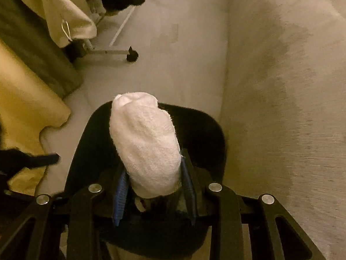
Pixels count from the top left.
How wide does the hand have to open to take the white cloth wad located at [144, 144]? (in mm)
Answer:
36 mm
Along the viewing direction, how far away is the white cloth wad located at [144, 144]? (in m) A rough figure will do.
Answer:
0.10 m
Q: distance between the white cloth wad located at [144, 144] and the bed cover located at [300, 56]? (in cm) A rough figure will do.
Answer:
14 cm
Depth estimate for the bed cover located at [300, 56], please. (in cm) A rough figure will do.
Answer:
11 cm
